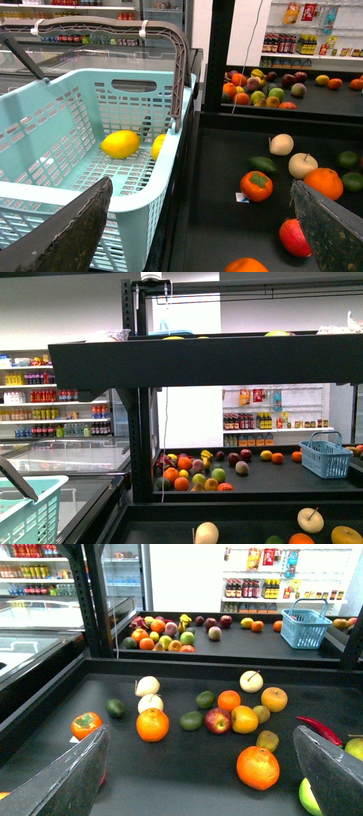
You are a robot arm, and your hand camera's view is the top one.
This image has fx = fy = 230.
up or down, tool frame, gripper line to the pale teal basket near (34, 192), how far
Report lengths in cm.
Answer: Around 6.3 cm down, I think.
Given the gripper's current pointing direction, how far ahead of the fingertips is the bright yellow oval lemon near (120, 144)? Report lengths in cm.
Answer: Still 34.6 cm.
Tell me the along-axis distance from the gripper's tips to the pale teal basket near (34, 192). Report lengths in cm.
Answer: 6.2 cm forward.
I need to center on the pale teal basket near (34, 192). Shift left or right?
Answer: Should be left.
